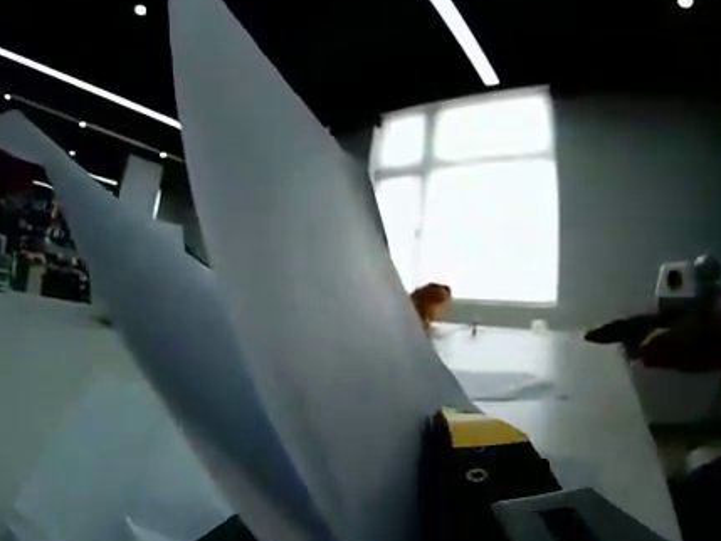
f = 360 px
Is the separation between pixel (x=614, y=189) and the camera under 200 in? Yes.
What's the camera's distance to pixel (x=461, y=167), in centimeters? 271.5 cm.
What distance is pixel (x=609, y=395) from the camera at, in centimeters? 39.4 cm.
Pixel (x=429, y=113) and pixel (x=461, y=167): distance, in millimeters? 679 mm.
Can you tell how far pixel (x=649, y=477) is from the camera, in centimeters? 15.8 cm.
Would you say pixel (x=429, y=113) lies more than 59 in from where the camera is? Yes.
